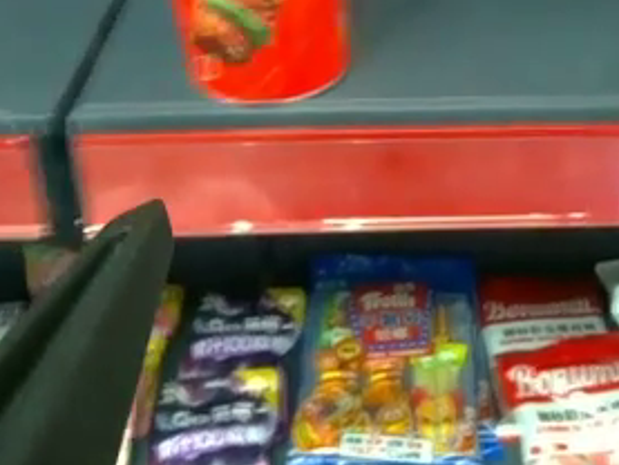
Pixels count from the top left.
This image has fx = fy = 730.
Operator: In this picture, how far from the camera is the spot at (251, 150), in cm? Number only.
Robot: 28.4
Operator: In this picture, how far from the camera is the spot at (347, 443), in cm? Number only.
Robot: 60.5
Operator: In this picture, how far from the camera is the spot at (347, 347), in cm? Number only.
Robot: 66.7
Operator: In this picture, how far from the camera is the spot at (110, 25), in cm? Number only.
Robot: 36.6
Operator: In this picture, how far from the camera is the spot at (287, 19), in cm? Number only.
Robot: 26.9
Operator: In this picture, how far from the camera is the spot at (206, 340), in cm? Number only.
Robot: 71.8
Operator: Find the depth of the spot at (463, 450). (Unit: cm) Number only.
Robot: 59.4
